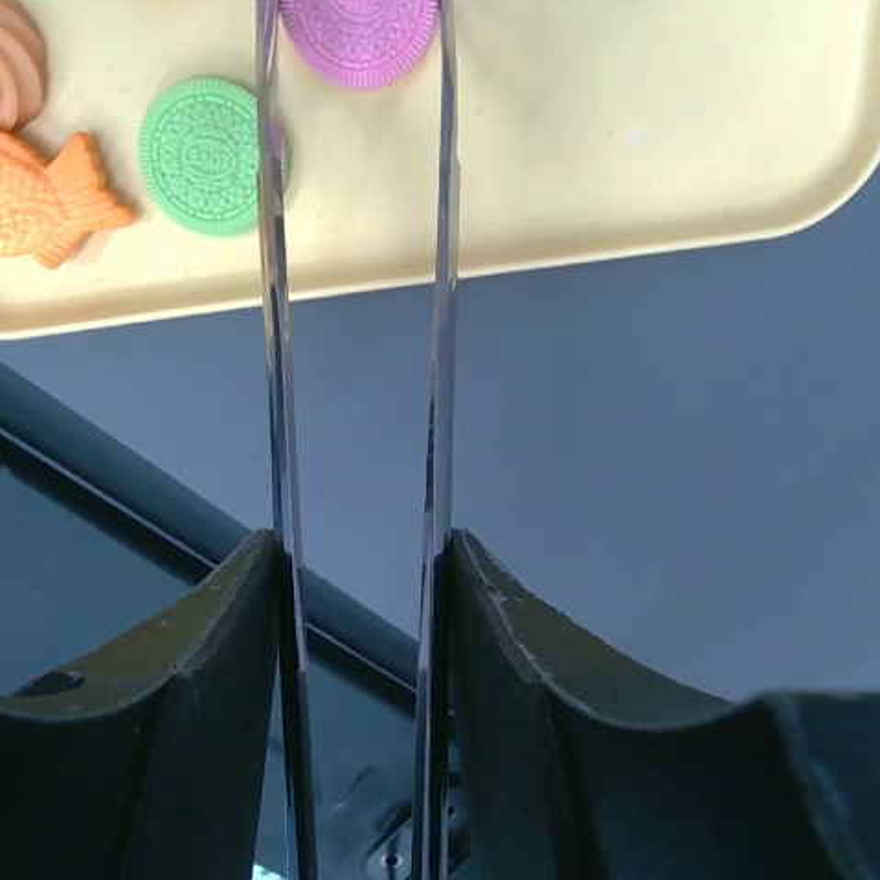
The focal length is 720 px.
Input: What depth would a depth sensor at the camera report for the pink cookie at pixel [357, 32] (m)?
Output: ~0.199 meters
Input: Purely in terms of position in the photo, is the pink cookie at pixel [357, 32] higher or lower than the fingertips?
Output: higher
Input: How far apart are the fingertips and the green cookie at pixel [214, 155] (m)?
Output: ~0.131 meters
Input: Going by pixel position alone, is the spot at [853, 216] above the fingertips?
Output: yes
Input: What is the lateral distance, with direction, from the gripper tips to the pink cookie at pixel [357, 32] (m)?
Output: 0.003 meters to the left
